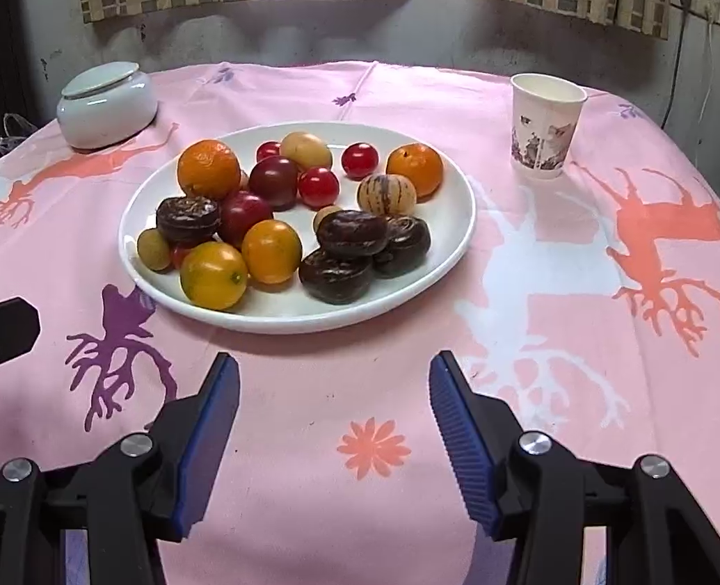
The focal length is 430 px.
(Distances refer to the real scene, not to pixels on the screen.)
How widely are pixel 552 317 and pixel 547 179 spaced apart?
0.172 metres

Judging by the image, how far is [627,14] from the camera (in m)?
0.628

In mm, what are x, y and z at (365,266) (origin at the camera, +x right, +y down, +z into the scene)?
(3, -15, 241)

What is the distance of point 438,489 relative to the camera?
0.180 meters

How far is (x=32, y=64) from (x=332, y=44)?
3.692 ft

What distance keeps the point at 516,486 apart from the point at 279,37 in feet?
3.747

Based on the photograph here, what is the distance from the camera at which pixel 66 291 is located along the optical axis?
26.5 cm

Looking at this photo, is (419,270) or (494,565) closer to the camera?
(494,565)

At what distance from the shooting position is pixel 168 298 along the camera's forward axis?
21.1 centimetres

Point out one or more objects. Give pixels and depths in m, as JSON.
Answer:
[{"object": "striped pale fruit", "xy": [387, 195], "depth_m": 0.281}, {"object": "pale lidded ceramic jar", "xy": [106, 105], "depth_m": 0.404}, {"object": "white plate", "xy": [449, 210], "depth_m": 0.303}, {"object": "printed paper cup", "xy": [545, 125], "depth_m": 0.323}]

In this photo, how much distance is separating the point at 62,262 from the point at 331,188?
229 mm

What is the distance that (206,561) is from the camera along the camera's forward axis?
15.3cm

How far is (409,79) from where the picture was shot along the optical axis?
0.531 m

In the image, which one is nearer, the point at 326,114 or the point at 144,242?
the point at 144,242

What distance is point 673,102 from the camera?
811 millimetres

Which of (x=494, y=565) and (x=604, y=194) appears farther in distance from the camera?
(x=604, y=194)

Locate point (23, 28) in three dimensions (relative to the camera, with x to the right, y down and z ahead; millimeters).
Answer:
(-1177, -896, 927)

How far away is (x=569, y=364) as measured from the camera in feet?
0.727
